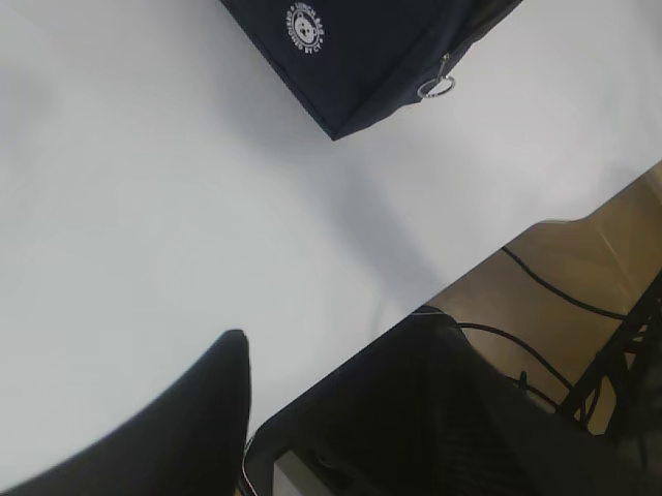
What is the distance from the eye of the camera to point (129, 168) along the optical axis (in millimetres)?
389

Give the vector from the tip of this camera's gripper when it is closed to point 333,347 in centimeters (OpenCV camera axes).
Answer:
(-0.1, 6.3, 29.2)

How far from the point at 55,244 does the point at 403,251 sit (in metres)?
0.27

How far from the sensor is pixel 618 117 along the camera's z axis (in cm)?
52.4

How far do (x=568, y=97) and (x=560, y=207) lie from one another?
0.11 meters

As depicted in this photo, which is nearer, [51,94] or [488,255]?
[51,94]

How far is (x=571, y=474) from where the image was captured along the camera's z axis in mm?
65

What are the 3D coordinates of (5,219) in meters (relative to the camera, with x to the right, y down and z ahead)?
(-0.230, -0.008, 0.363)

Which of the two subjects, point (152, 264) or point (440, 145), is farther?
point (440, 145)

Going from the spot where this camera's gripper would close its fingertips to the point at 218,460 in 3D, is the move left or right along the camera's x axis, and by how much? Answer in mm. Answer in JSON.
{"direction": "left", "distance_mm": 23}

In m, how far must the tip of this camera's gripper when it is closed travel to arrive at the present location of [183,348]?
0.29

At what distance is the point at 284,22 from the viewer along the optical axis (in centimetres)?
36.2

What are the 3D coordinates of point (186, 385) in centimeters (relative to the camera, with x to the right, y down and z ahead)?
(-2.6, 2.8, 9.1)

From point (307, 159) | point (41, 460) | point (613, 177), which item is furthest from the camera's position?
point (613, 177)

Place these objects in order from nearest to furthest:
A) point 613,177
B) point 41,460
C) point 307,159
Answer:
point 41,460 → point 307,159 → point 613,177

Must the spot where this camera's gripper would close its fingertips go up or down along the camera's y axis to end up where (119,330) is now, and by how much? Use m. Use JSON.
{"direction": "down", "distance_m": 0.040}

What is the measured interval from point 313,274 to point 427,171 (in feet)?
0.46

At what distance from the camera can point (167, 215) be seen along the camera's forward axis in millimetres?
391

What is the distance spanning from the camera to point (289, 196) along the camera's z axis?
1.374 ft

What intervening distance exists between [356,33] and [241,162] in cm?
14.2

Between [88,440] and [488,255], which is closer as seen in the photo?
[88,440]

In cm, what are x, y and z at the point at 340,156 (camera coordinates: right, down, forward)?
(0.8, -6.4, 43.6)

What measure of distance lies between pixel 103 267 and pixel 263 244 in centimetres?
11.8

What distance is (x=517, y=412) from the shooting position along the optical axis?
0.08 m

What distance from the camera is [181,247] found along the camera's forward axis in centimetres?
39.1

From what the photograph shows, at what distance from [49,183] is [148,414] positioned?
1.136 ft

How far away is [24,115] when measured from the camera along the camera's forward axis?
37.5 cm
